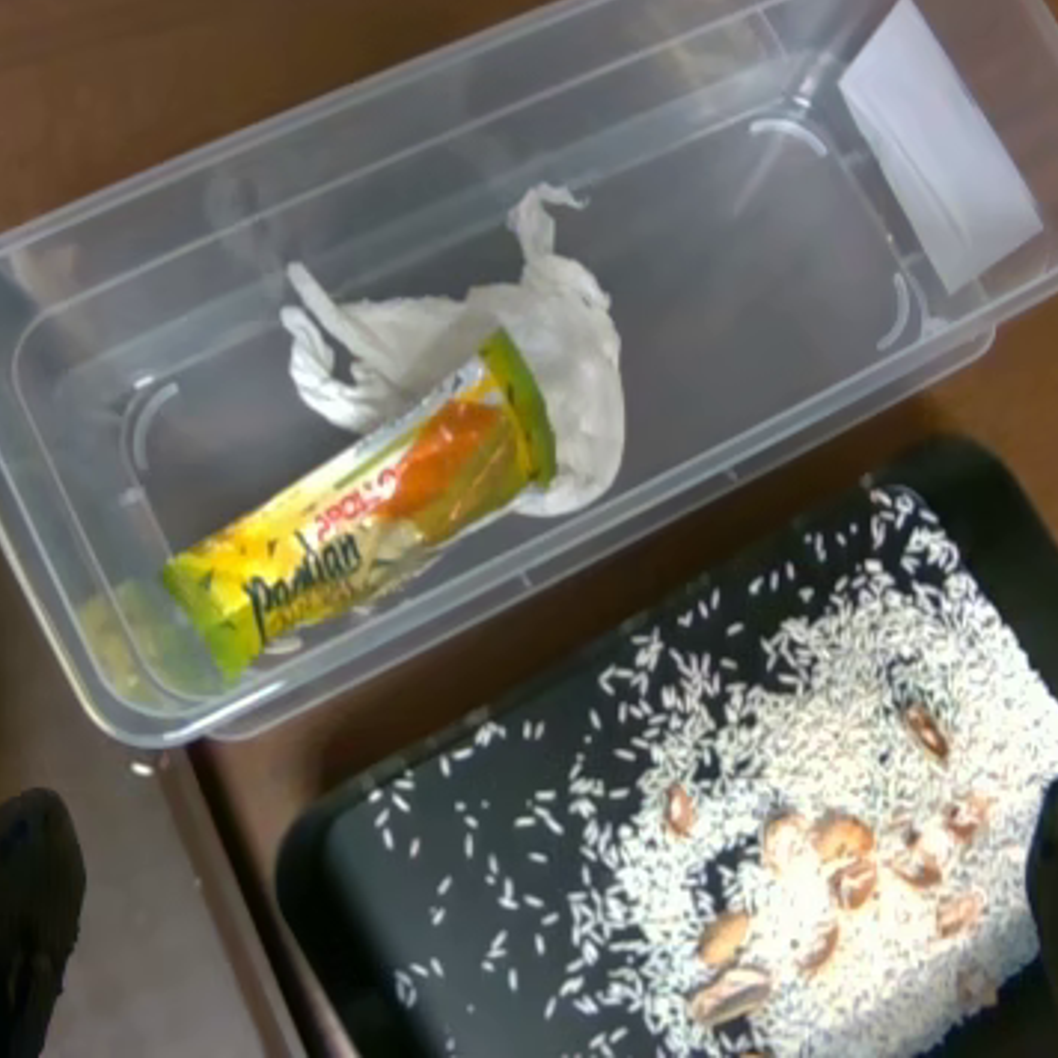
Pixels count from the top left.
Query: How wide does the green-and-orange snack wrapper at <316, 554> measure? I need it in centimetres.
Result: 4.3 centimetres.
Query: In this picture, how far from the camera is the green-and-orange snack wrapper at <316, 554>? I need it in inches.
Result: 12.2 inches.
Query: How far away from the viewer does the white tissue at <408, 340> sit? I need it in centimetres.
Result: 31.7 centimetres.
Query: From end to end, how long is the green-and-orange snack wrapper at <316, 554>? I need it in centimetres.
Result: 13.0 centimetres.
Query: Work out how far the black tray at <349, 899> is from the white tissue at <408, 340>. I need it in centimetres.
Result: 18.4 centimetres.
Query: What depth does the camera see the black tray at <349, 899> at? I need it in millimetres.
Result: 315 millimetres.
